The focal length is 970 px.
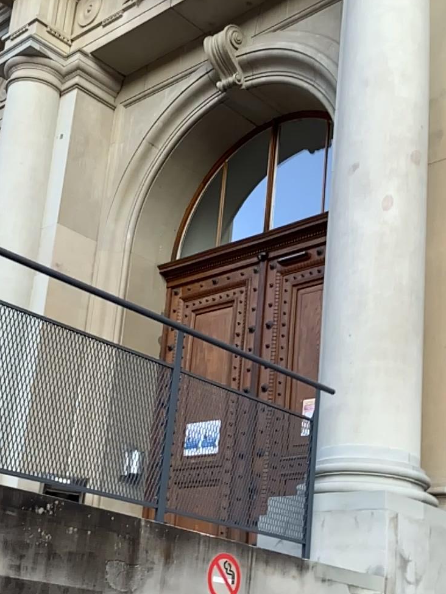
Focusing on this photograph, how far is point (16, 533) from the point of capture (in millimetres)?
3216

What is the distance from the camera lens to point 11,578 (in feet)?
10.4

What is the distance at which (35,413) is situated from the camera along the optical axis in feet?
12.8

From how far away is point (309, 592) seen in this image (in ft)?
14.1

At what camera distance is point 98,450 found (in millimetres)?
4158
